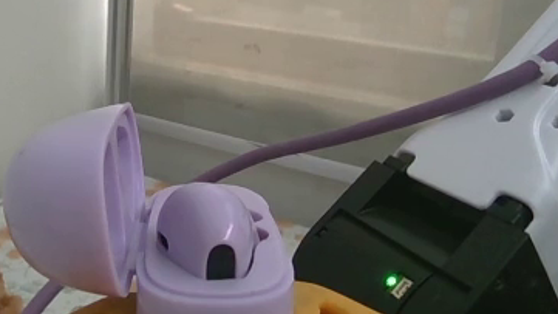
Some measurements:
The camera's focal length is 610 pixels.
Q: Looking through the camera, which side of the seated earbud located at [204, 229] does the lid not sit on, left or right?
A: right
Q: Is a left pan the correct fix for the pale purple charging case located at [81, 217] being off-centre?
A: yes
